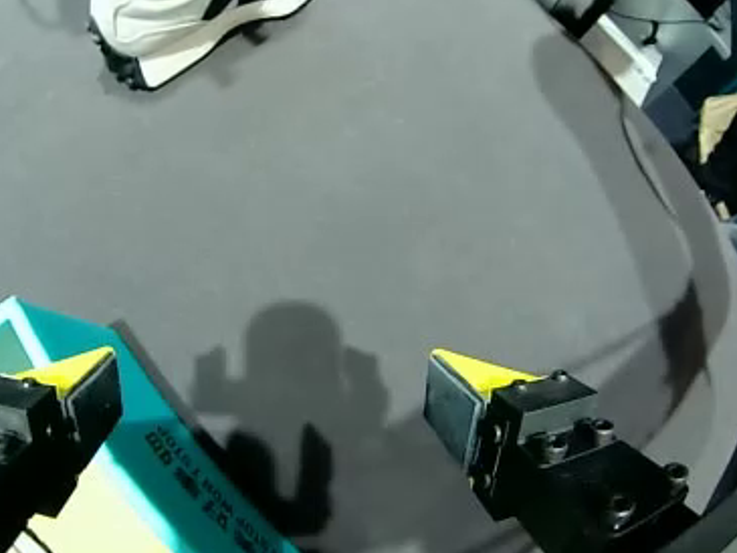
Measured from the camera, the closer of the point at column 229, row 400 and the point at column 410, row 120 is the point at column 229, row 400.
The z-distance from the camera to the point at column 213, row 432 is 27 centimeters.
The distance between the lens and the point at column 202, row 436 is 27 centimeters.
